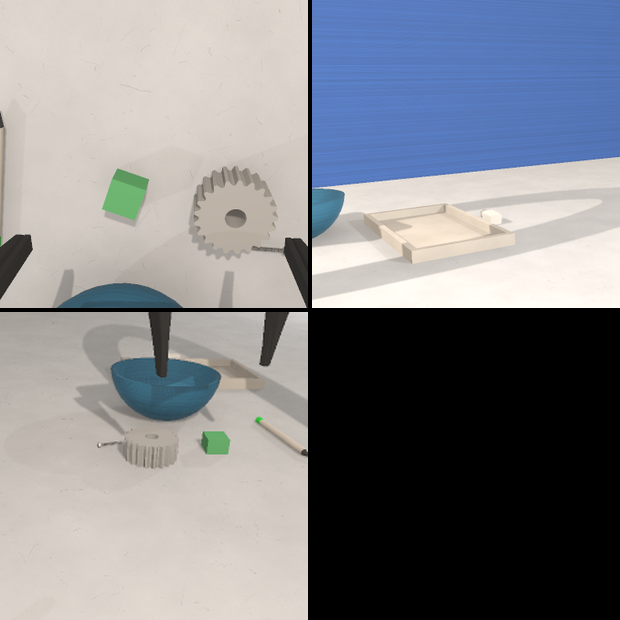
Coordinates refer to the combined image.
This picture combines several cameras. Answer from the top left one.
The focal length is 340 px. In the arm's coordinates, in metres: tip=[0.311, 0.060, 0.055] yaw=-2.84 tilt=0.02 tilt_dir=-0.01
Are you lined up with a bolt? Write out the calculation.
Bolt: pixel (268, 249)
Where the gripper would land: (170, 157)
Offset right in the image ~ 0.066 m
Offset up in the image ~ -0.066 m
Image right, in the arm's axes = (cos(yaw), sin(yaw)) = (cos(-2.84), sin(-2.84)) = (-0.955, -0.297)
Image up, in the arm's axes = (-sin(yaw), cos(yaw)) = (0.297, -0.955)
Move = offset right * image right + offset up * image up = 0.066 * (-0.955, -0.297) + (-0.066) * (0.297, -0.955) = (-0.083, 0.043) m
New position = tip + move = (0.311, 0.060) + (-0.083, 0.043) = (0.228, 0.103) m
Length of the move = sqrt((-0.083)**2 + 0.043**2) = 0.093 m
Lined up (within 0.02 m)? 0.093 >= 0.02, so no
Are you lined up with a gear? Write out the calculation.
Gear: pixel (236, 222)
Where the gripper would land: (170, 157)
Offset right in the image ~ 0.042 m
Offset up in the image ~ -0.037 m
Image right, in the arm's axes = (cos(yaw), sin(yaw)) = (cos(-2.84), sin(-2.84)) = (-0.955, -0.297)
Image up, in the arm's axes = (-sin(yaw), cos(yaw)) = (0.297, -0.955)
Move = offset right * image right + offset up * image up = 0.042 * (-0.955, -0.297) + (-0.037) * (0.297, -0.955) = (-0.051, 0.023) m
New position = tip + move = (0.311, 0.060) + (-0.051, 0.023) = (0.260, 0.083) m
Length of the move = sqrt((-0.051)**2 + 0.023**2) = 0.056 m
Lined up (within 0.02 m)? 0.056 >= 0.02, so no
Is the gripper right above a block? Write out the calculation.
Block: pixel (125, 194)
Where the gripper would land: (170, 157)
Offset right in the image ~ -0.027 m
Offset up in the image ~ -0.019 m
Image right, in the arm's axes = (cos(yaw), sin(yaw)) = (cos(-2.84), sin(-2.84)) = (-0.955, -0.297)
Image up, in the arm's axes = (-sin(yaw), cos(yaw)) = (0.297, -0.955)
Move = offset right * image right + offset up * image up = -0.027 * (-0.955, -0.297) + (-0.019) * (0.297, -0.955) = (0.020, 0.026) m
New position = tip + move = (0.311, 0.060) + (0.020, 0.026) = (0.331, 0.086) m
Length of the move = sqrt(0.020**2 + 0.026**2) = 0.033 m
Lined up (within 0.02 m)? 0.033 >= 0.02, so no
